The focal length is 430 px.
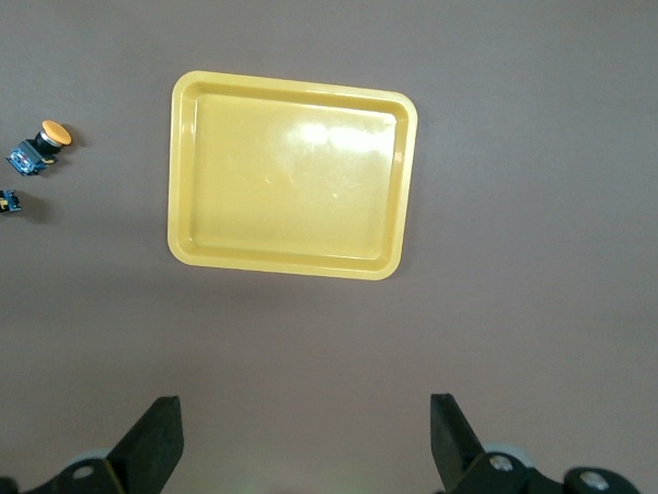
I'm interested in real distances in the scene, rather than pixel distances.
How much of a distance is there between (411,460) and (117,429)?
479mm

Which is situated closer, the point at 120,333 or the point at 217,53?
the point at 217,53

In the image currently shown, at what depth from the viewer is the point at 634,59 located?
1.962 feet

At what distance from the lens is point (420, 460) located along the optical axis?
700mm

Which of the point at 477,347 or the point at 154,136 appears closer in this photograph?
the point at 154,136

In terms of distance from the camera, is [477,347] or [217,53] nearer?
[217,53]

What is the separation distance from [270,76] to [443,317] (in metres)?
0.439

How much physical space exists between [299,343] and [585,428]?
502 millimetres

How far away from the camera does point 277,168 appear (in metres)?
0.614

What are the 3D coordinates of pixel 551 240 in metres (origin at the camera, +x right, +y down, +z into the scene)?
(0.340, -0.010, 0.641)

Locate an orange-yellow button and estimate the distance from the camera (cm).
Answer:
(53,131), 56.7 cm

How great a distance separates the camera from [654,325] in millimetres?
669

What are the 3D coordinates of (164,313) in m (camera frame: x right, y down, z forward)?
(-0.249, 0.102, 0.645)

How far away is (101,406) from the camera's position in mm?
667

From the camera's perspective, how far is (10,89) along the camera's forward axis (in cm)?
58.4

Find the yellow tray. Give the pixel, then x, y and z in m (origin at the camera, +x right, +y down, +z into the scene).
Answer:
[293,268], at (-0.050, 0.032, 0.614)

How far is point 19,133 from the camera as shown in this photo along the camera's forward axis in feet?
1.951

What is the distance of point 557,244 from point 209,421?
24.09 inches

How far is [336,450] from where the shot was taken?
0.691 metres
